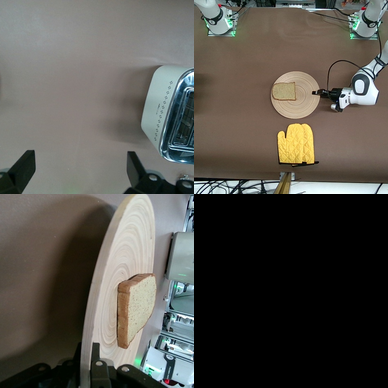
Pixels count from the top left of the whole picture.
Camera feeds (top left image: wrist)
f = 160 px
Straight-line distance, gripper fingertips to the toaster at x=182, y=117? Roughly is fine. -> ~0.35 m
